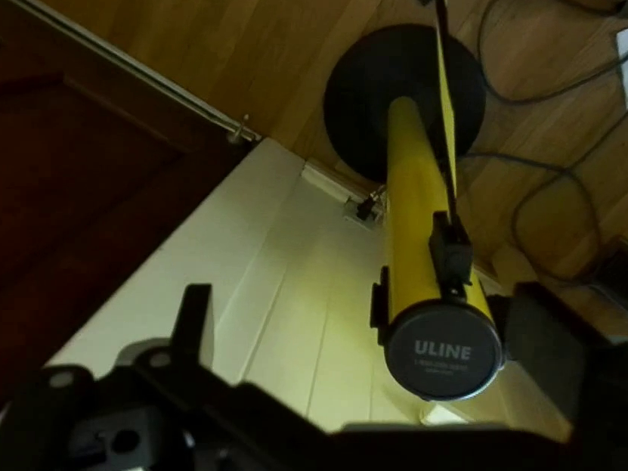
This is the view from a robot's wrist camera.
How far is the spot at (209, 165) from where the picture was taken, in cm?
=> Maybe 110.0 cm.
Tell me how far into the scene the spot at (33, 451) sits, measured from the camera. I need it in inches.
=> The depth is 3.3 in.
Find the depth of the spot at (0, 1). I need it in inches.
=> 47.5 in from the camera.
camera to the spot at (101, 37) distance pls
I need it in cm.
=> Somewhere near 128.7 cm.
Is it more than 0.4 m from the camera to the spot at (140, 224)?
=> Yes
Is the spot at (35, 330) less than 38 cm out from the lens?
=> No
